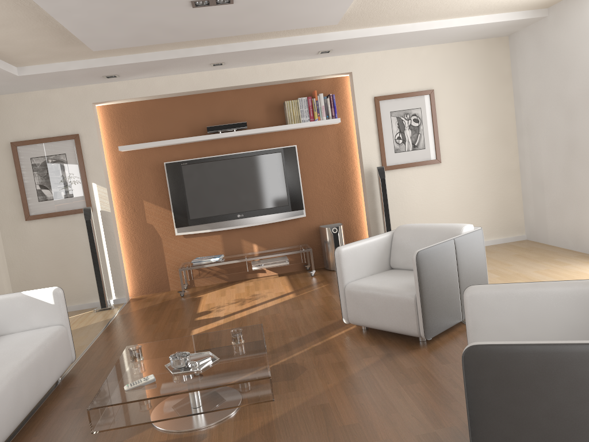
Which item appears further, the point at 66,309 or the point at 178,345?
the point at 66,309

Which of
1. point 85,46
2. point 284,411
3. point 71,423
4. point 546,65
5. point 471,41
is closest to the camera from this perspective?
point 284,411

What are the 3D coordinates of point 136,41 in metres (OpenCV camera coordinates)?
(-1.32, -1.49, 4.25)

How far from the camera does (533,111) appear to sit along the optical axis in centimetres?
590

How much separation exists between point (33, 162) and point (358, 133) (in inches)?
147

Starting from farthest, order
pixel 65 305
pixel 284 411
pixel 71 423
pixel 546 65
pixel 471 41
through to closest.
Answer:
pixel 471 41
pixel 546 65
pixel 65 305
pixel 71 423
pixel 284 411

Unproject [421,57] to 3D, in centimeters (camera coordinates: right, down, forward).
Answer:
(151, -195, 609)

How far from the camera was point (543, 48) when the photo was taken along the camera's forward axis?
5.54 m

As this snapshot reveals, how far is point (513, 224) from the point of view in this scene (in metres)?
6.42

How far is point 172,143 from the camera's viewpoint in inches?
233

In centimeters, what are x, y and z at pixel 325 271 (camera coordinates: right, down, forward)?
(37, 61, 615)

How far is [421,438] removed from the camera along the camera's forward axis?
2363 millimetres

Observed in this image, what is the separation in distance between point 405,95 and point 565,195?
210 centimetres

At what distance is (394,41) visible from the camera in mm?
5593

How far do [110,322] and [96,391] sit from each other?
1.82 meters

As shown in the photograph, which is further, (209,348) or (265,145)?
(265,145)

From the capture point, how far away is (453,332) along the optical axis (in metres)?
3.62

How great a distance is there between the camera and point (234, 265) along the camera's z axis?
6.33m

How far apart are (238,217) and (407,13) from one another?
2.93 meters

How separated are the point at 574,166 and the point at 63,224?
561 cm

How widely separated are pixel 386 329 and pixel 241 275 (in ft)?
9.89

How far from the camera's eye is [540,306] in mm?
2262

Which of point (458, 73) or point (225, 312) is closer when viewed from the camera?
point (225, 312)
